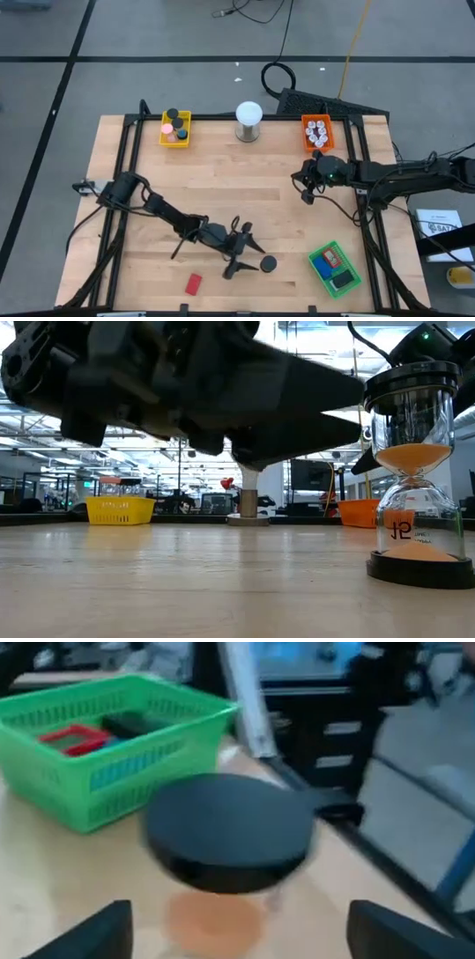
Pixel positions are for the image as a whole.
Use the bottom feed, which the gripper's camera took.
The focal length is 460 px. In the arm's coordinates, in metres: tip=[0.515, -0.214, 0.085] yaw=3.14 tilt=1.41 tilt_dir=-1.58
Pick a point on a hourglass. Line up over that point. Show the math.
Hourglass: pixel (221, 922)
Where the gripper would land: (238, 914)
Offset right in the picture ≈ -0.003 m
Offset up in the picture ≈ 0.009 m
Picture right, in the arm's axes = (cos(yaw), sin(yaw)) = (cos(3.14), sin(3.14)) = (-1.000, 0.002)
Picture up, in the arm's axes = (-sin(yaw), cos(yaw)) = (-0.002, -1.000)
Move = offset right × picture right + offset up × picture up = -0.003 × (-1.000, 0.002) + 0.009 × (-0.002, -1.000) = (0.003, -0.009) m
New position = tip + move = (0.515, -0.214) + (0.003, -0.009) = (0.518, -0.223) m
Distance to move = √(0.003² + (-0.009)²) = 0.009 m
Lined up before the move (within 0.02 m)? 0.009 < 0.02, so yes
